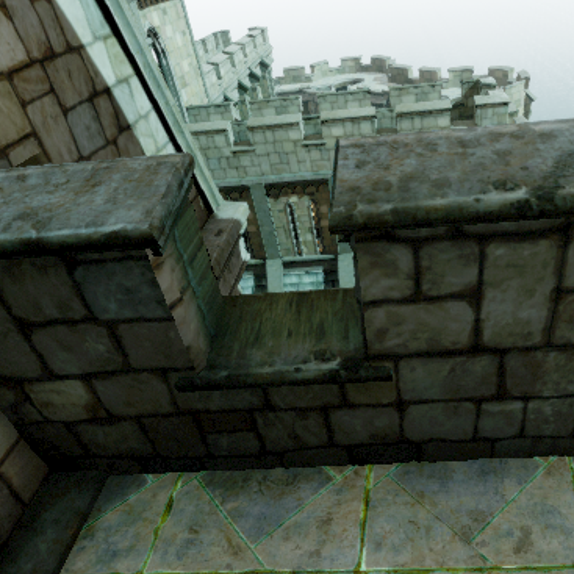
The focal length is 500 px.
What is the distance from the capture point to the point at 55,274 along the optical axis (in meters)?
2.51

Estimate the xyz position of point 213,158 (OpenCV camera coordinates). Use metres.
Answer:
(-2.62, -4.80, 21.33)

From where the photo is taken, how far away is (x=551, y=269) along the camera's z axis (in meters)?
2.08

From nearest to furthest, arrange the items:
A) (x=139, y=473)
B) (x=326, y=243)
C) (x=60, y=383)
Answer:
(x=60, y=383)
(x=139, y=473)
(x=326, y=243)

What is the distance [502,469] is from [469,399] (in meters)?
0.56

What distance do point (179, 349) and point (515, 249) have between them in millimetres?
1691

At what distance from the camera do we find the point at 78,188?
8.74 feet

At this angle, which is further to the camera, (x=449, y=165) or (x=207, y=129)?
(x=207, y=129)

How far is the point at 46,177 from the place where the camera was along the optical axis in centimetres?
281

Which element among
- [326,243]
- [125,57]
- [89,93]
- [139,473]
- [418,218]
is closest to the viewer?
[418,218]

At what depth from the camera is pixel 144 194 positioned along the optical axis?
8.23ft

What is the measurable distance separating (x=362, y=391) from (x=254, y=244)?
68.3ft

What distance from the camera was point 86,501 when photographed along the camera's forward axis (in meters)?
3.10

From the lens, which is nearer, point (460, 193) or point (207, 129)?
point (460, 193)

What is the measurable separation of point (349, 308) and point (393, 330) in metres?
0.51

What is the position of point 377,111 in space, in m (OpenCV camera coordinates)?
(4.08, -7.37, 22.59)

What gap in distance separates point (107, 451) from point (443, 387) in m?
2.07

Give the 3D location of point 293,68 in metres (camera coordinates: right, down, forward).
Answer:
(1.33, -22.59, 57.92)

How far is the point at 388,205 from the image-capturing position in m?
2.08

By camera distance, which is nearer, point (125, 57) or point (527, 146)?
point (527, 146)

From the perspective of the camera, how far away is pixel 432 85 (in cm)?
2165

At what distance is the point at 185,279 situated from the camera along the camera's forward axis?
8.76 feet

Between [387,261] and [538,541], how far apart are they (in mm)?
1650
